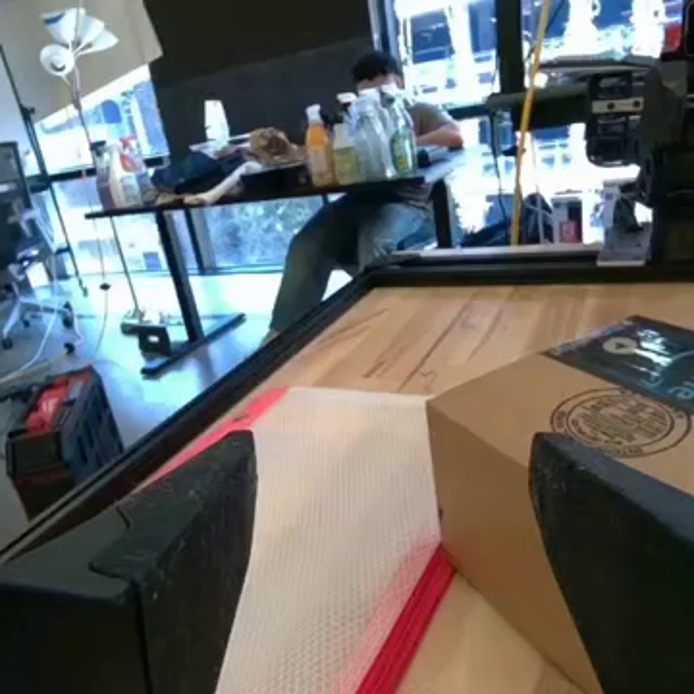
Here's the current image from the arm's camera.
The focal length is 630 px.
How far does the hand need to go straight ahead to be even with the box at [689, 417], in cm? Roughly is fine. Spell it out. thirteen centimetres
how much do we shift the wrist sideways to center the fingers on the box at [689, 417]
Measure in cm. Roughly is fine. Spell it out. thirteen centimetres to the right
